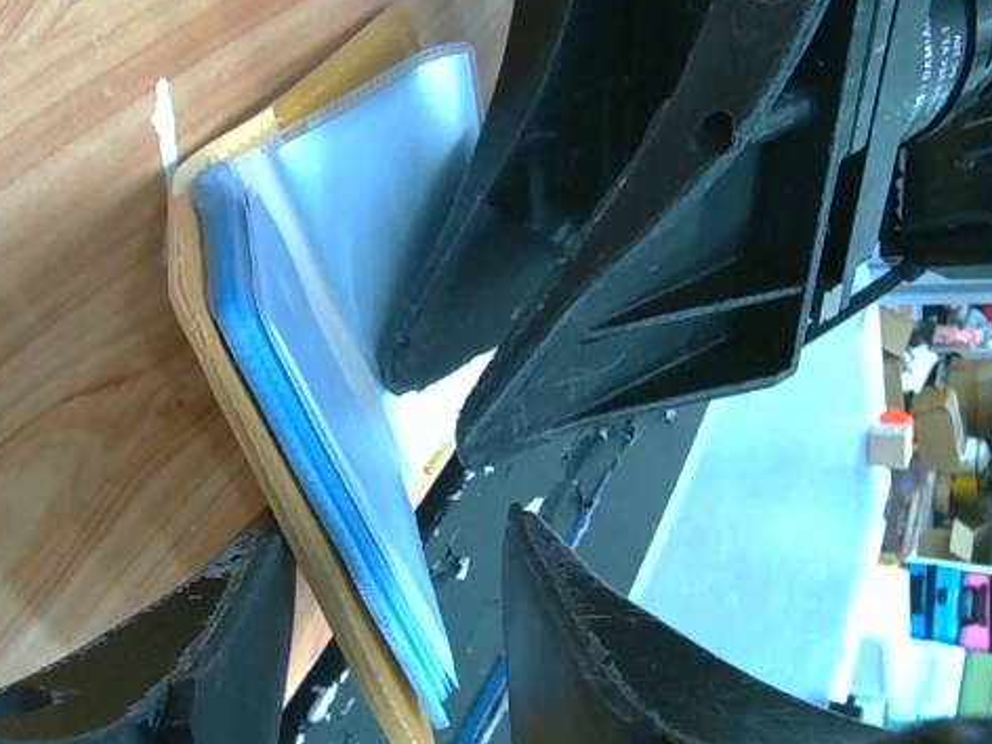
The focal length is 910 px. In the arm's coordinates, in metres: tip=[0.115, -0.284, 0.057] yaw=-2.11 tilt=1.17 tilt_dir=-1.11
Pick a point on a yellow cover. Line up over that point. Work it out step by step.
Yellow cover: pixel (383, 45)
Spot straight below the gripper: (377, 524)
Error right in the image ≈ 0.053 m
Error up in the image ≈ 0.108 m
Image right, in the arm's axes = (cos(yaw), sin(yaw)) = (cos(-2.11), sin(-2.11)) = (-0.513, -0.858)
Image up, in the arm's axes = (-sin(yaw), cos(yaw)) = (0.858, -0.513)
Move = error right * image right + error up * image up = 0.053 * (-0.513, -0.858) + 0.108 * (0.858, -0.513) = (0.065, -0.101) m
New position = tip + move = (0.115, -0.284) + (0.065, -0.101) = (0.180, -0.385) m
Length of the move = sqrt(0.065^2 + (-0.101)^2) = 0.120 m
Lined up to begin with (within 0.02 m)? 0.120 >= 0.02, so no
